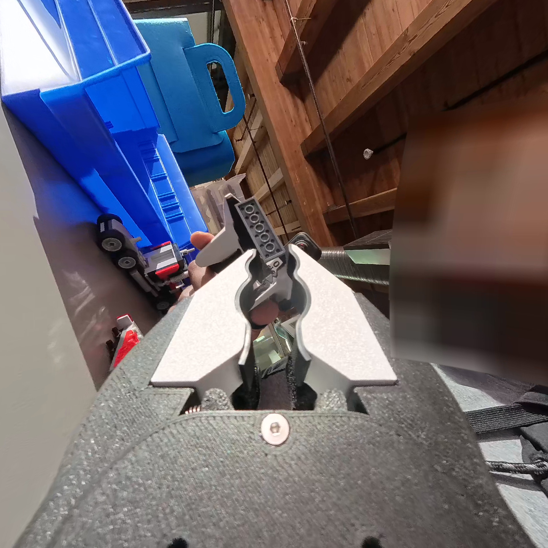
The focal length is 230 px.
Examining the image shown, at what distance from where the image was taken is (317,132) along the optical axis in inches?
133.53

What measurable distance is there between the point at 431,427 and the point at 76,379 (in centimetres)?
14.6

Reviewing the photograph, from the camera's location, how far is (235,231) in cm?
20.6

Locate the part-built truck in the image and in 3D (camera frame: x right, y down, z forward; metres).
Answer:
(142, 261), at (-0.141, -0.014, 0.247)

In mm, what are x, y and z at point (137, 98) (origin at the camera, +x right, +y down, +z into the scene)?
(-235, -303, 397)

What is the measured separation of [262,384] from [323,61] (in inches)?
167.45

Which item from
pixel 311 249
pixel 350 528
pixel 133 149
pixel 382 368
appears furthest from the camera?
pixel 133 149

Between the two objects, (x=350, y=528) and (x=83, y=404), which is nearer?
(x=350, y=528)

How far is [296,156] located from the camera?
12.948 ft

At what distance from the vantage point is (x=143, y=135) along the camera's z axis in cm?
42.6

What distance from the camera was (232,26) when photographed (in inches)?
142.77

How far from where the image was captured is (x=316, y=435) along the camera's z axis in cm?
4.9

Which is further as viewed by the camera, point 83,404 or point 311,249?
point 311,249

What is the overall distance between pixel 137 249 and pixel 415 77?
3.162 metres

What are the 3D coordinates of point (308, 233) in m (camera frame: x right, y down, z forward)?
(0.620, -0.738, 4.142)

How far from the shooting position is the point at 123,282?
225mm

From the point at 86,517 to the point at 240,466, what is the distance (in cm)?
2.6

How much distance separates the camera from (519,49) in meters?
1.607

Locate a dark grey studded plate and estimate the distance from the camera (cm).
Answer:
(259, 229), 14.7 cm
